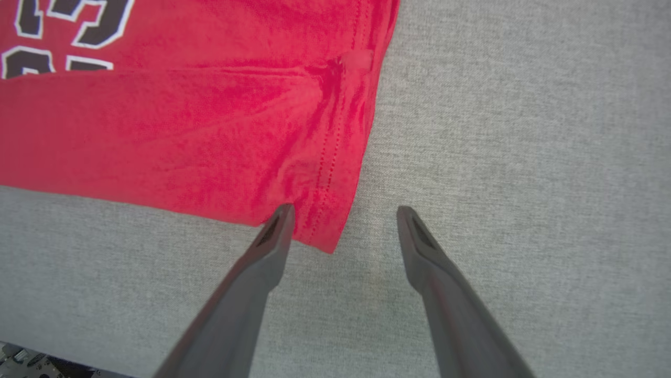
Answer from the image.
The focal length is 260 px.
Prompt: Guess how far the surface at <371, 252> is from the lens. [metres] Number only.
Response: 0.134

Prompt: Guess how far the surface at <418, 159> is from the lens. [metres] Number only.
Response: 0.130

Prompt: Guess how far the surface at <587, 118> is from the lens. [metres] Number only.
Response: 0.127

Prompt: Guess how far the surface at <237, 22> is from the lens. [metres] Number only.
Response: 0.131

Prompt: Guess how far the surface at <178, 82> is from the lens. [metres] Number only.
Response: 0.132

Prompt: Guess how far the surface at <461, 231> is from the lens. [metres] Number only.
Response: 0.130

